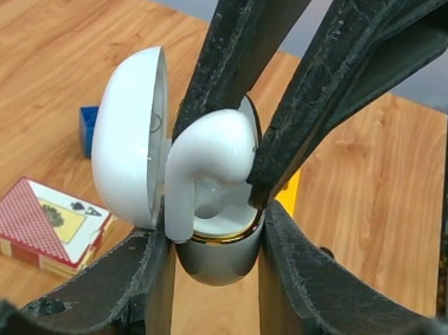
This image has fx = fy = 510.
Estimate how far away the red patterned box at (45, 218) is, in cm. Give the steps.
True size ≈ 6.6 cm
Endpoints: (28, 263), (57, 191)
Apparent size = √((57 - 28)² + (263 - 191)²) = 78 px
Distance = focal length · true size / apparent size = 510 · 6.6 / 78 = 43.2 cm
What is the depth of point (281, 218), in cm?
12.5
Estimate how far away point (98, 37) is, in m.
0.675
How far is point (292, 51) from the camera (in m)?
0.788
